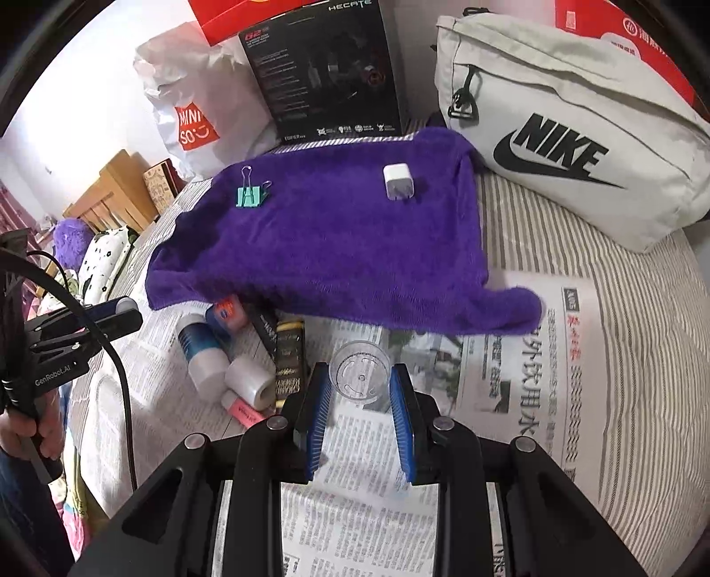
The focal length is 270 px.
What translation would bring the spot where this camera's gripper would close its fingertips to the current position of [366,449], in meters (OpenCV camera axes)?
(0.002, 0.057, 0.027)

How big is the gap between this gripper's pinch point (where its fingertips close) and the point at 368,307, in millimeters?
64

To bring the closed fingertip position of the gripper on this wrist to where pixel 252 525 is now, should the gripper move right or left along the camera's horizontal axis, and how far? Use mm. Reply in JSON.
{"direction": "left", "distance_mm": 23}

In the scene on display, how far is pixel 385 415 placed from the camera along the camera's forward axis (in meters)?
0.167

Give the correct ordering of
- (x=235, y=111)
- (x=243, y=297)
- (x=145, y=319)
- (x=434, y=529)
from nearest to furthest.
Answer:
(x=434, y=529) → (x=243, y=297) → (x=145, y=319) → (x=235, y=111)

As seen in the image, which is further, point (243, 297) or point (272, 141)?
point (272, 141)

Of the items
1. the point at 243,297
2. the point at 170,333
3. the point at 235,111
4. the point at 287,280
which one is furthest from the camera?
the point at 235,111

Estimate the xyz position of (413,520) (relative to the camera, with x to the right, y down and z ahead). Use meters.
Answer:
(0.032, 0.131, 0.123)

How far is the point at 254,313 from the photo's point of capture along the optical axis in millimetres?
219

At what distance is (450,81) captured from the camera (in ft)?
0.708

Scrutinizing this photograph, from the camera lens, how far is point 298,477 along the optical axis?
6.1cm

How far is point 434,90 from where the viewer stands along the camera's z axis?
332mm

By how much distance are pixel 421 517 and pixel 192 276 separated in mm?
273

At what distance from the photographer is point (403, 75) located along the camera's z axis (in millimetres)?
310

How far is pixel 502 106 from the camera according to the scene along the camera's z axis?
0.191 m

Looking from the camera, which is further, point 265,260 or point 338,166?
point 338,166

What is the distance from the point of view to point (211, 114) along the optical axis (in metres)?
0.289

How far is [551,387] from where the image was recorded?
0.478 ft

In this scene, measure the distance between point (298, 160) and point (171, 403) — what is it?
0.317m

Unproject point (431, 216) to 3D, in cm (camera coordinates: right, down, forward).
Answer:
(6.6, -8.1, 24.4)

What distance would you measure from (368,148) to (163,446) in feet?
1.249

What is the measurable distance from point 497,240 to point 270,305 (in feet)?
0.685

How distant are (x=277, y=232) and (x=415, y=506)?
27.5cm

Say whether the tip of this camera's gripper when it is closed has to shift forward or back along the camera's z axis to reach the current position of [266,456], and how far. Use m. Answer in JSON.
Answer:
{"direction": "back", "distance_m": 0.071}

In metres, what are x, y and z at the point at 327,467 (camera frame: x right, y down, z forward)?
(-0.022, 0.107, 0.153)

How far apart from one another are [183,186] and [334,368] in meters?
0.874

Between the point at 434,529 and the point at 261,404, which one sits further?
the point at 261,404
